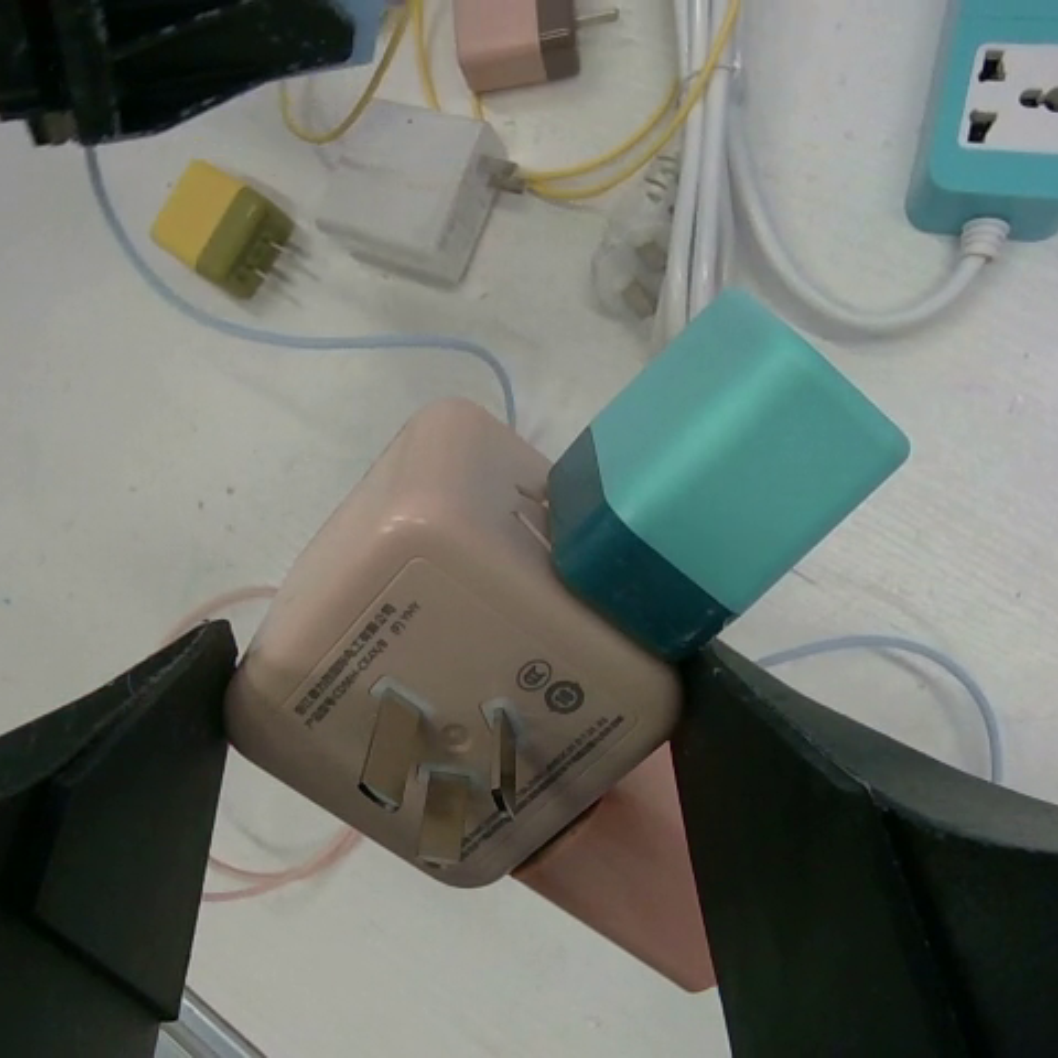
Going from the bottom of the image toward the top, which do you get to later: the teal plug at pixel 728,461 or the white plug at pixel 419,177? The white plug.
Which border of the frame, left or right, lies nearest the yellow plug at pixel 217,225? Left.
Would the yellow plug at pixel 217,225 lead if the teal plug at pixel 728,461 and the yellow plug at pixel 217,225 got reeled in toward the camera together? No.
If the yellow plug at pixel 217,225 were nudged away from the picture's centre line, which way would it travel, left or right? Left.
If the white plug at pixel 419,177 and the teal plug at pixel 728,461 swapped places, on which side of the teal plug at pixel 728,461 would the white plug at pixel 419,177 then be in the image, right or left? Right.
If paper is unrolled rightward across the image from beyond both, which of the teal plug at pixel 728,461 or the white plug at pixel 419,177 vanishes under it first? The white plug.
